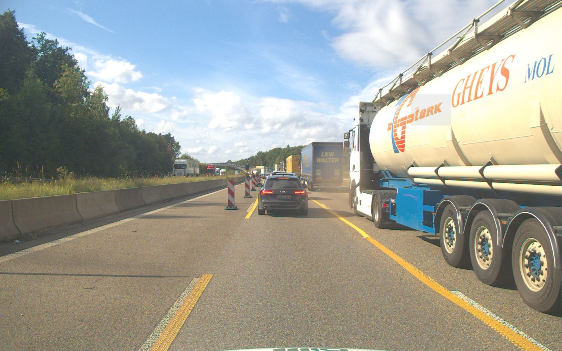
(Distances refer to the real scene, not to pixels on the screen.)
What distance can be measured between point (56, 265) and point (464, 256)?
656 centimetres

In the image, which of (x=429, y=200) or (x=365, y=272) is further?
(x=429, y=200)

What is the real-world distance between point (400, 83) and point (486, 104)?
514cm

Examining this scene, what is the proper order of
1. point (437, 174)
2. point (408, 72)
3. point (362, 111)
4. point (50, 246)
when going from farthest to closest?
point (362, 111), point (408, 72), point (50, 246), point (437, 174)

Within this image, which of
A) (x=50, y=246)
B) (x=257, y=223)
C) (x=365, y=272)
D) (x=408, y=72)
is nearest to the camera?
(x=365, y=272)

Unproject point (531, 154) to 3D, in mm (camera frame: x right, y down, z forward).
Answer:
(3148, -226, 6040)

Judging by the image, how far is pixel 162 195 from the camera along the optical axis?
25.1 metres

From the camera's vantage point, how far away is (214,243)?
10.3 metres

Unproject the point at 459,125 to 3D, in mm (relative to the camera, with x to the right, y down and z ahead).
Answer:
(2825, -730, 7668)

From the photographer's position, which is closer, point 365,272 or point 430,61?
point 365,272

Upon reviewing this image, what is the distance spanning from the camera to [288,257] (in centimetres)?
859

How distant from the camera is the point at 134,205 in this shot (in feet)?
65.5

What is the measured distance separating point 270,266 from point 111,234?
5599 millimetres

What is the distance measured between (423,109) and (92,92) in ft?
244

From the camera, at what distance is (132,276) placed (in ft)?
22.6

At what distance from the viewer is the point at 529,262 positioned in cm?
568

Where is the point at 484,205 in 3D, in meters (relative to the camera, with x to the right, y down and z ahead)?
(2.89, 0.46, 6.87)

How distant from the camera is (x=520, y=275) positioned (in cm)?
605

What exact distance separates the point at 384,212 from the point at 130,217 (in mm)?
8346

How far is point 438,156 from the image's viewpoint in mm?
9230

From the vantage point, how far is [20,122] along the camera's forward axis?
53494 millimetres

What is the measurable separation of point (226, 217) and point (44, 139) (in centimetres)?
4865
